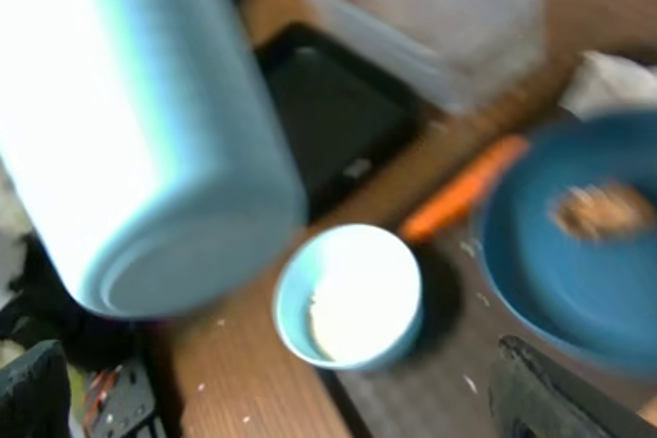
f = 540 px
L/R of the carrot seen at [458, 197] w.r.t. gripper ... Right
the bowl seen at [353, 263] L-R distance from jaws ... 0.06 m to the right
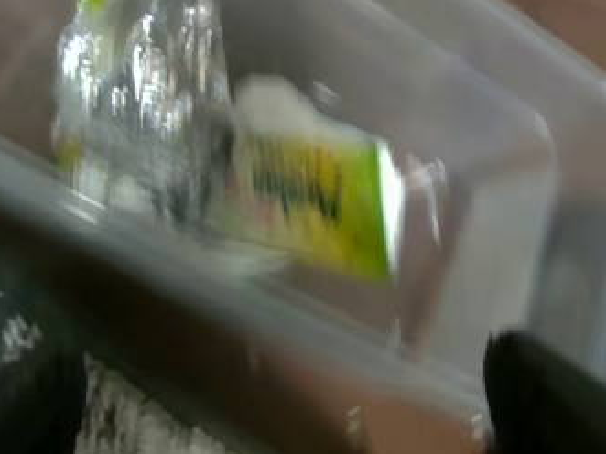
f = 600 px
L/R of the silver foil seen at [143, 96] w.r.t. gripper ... Left
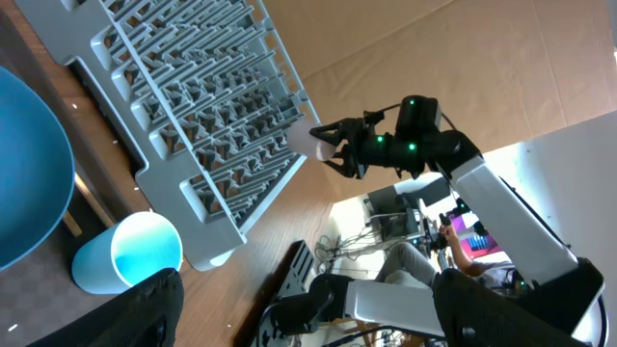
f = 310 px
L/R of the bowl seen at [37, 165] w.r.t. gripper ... Left
